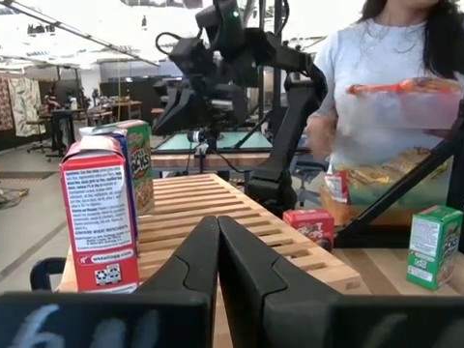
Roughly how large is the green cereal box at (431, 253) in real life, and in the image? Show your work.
True span ≈ 13.2 cm
Edge pixels: (427, 287), (439, 206)
Span in pixels = √((439 − 427)² + (287 − 206)²) = 82 px
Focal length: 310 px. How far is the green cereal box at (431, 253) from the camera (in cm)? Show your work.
Depth = focal length × true span / span in pixels = 310 × 13.2 / 82 = 49.9 cm
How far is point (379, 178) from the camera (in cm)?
68.9
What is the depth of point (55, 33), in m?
4.967
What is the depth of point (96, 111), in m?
5.177
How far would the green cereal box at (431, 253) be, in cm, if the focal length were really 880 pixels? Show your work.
Depth = focal length × true span / span in pixels = 880 × 13.2 / 82 = 141.7 cm
